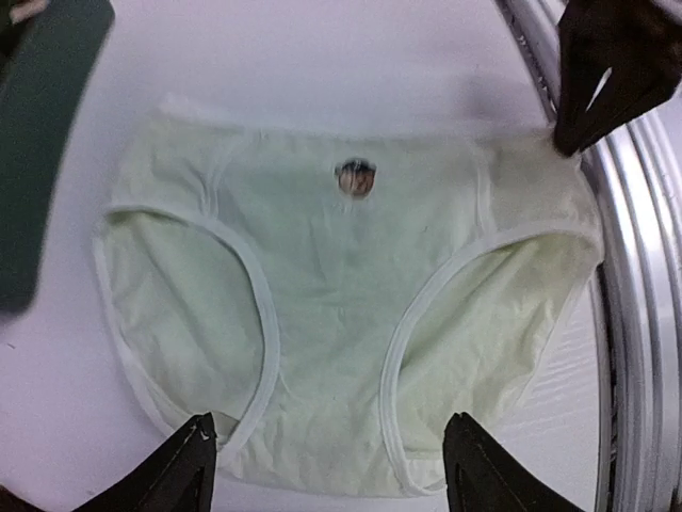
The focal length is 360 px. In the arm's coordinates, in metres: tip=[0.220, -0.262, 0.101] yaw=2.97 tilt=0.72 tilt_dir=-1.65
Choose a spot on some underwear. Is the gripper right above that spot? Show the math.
Underwear: at (333, 293)
Going straight down, the gripper lands at: (345, 394)
Error right in the picture ≈ -0.007 m
Error up in the picture ≈ 0.057 m
Picture right, in the arm's axes = (cos(yaw), sin(yaw)) = (cos(2.97), sin(2.97)) = (-0.985, 0.171)
Picture up, in the arm's axes = (-sin(yaw), cos(yaw)) = (-0.171, -0.985)
Move = error right * picture right + error up * picture up = -0.007 * (-0.985, 0.171) + 0.057 * (-0.171, -0.985) = (-0.003, -0.057) m
New position = tip + move = (0.220, -0.262) + (-0.003, -0.057) = (0.217, -0.319) m
Distance to move = sqrt((-0.003)^2 + (-0.057)^2) = 0.057 m
Lined up (within 0.02 m)? 0.057 >= 0.02, so no
